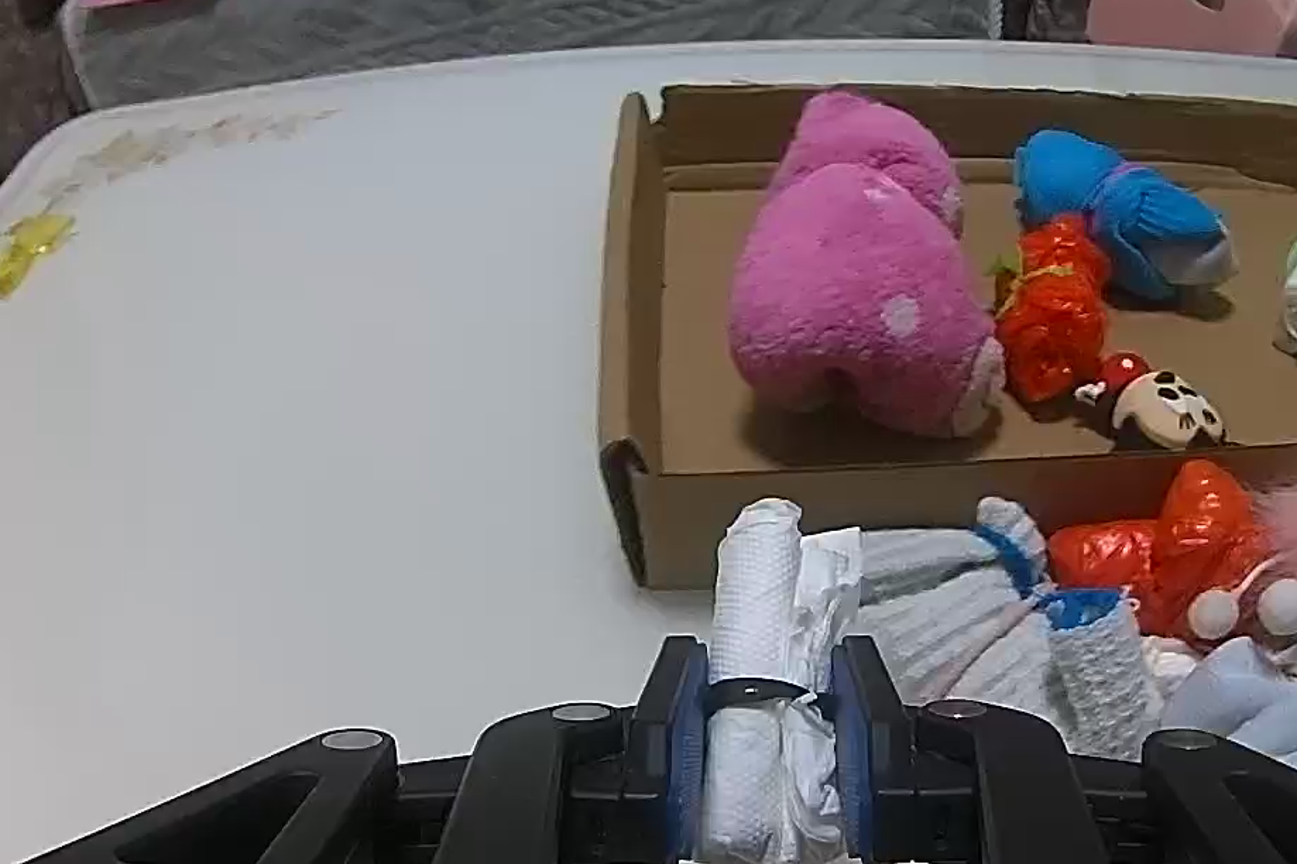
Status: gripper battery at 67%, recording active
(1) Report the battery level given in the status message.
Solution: 67%
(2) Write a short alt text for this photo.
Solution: A black gripper holds a tied white bundle in front of a cardboard box of colorful soft items.
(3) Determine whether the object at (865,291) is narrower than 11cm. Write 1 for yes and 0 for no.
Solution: 1
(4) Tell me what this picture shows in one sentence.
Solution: A gripper grasps a white bundle bound with a black band, near an open cardboard box holding pink, blue and orange-red items, with more soft items piled beside it.
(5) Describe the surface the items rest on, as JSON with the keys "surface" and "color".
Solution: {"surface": "smooth tabletop", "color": "white"}
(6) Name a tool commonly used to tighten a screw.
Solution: A screwdriver
